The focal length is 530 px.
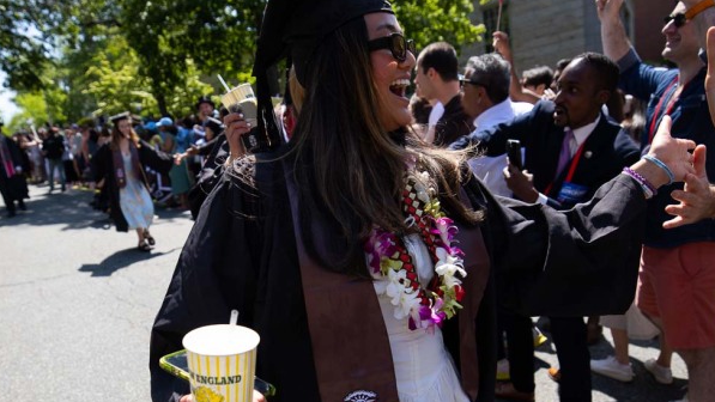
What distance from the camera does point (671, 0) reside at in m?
38.6

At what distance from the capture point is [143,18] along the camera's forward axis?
14.9 meters

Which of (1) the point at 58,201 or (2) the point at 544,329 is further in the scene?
(1) the point at 58,201

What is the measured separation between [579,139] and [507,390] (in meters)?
1.72

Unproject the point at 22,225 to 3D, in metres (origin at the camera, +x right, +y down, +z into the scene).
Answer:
(-7.47, 0.54, 11.11)

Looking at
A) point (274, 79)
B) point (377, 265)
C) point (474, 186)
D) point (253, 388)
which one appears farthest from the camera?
point (274, 79)

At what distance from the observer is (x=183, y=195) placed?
11903 mm

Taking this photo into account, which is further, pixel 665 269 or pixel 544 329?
pixel 544 329

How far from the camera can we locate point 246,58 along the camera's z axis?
1748cm

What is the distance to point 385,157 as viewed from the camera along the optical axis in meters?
1.52

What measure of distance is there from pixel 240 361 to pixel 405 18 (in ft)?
51.9

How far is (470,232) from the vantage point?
1.59 m

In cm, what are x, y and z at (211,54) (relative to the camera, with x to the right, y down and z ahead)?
(-439, -434, 1562)

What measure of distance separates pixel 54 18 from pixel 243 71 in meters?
6.51

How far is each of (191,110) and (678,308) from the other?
23.4m

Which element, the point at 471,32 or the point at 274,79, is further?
the point at 471,32

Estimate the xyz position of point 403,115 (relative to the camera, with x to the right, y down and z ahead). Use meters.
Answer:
(0.13, -0.25, 1.60)

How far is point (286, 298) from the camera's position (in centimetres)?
132

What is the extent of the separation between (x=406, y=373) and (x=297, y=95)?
2.84 feet

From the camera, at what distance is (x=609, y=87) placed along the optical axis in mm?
3103

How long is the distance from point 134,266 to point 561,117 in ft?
20.0

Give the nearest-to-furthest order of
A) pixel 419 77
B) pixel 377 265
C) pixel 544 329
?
1. pixel 377 265
2. pixel 419 77
3. pixel 544 329

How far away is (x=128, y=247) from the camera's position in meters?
8.43
